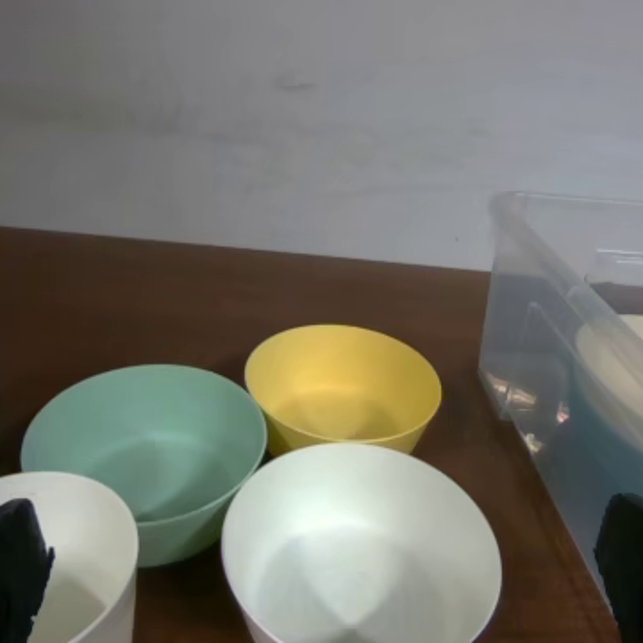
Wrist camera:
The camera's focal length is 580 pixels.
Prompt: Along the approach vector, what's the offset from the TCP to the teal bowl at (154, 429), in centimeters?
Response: Around 21.4 centimeters to go.

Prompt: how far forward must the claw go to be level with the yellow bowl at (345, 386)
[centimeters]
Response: 27.7 centimeters.

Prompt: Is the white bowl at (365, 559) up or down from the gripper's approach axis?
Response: Shift down.

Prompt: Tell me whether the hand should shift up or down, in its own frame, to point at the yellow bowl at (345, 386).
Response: It's down in the gripper's frame.

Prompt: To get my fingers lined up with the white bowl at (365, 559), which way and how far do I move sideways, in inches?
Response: For the white bowl at (365, 559): 0.7 inches right.

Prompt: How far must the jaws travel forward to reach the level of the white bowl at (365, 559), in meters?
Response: About 0.136 meters along the axis.

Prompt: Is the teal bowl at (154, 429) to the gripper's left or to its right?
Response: Left, as far as I can tell.

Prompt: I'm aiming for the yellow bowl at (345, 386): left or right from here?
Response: Right, judging by the image.

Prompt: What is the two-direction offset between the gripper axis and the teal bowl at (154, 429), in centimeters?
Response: You'd move 10.5 centimeters left and 13.9 centimeters down.

